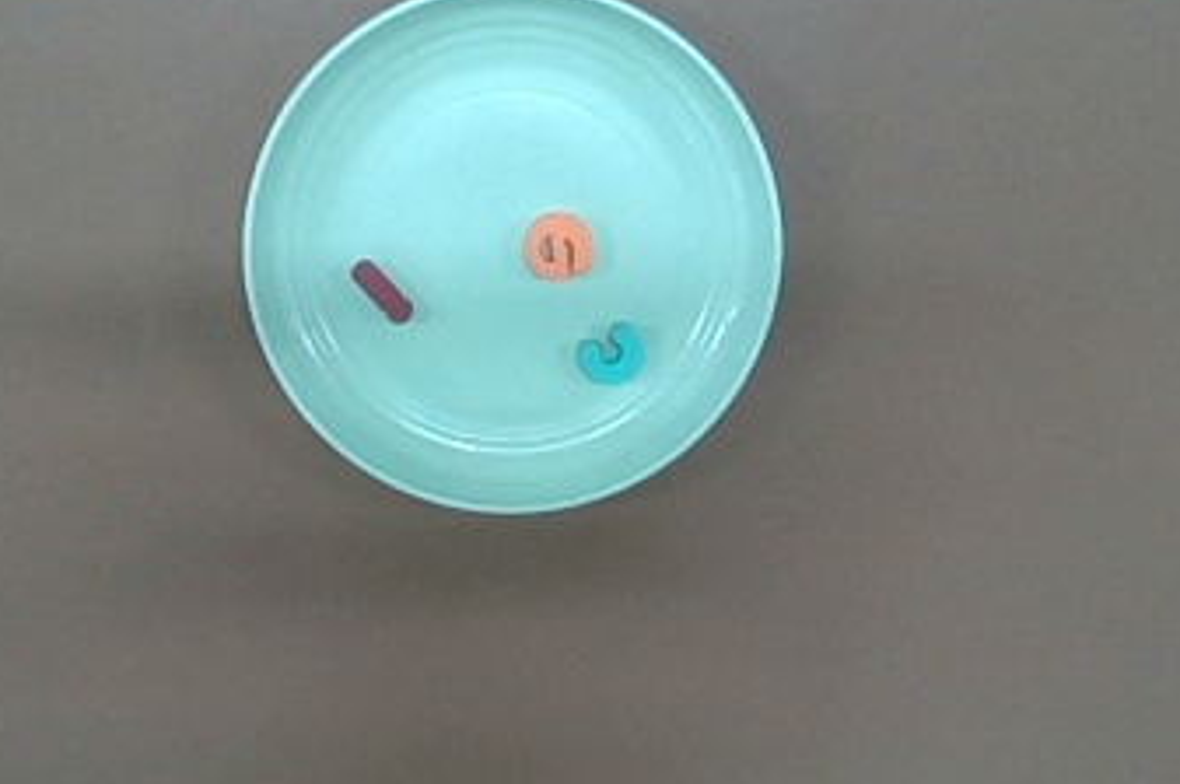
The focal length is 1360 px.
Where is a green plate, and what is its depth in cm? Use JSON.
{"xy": [516, 222], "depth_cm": 51.6}
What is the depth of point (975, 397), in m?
0.55
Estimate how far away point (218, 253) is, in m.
0.52
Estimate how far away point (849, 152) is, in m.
0.51
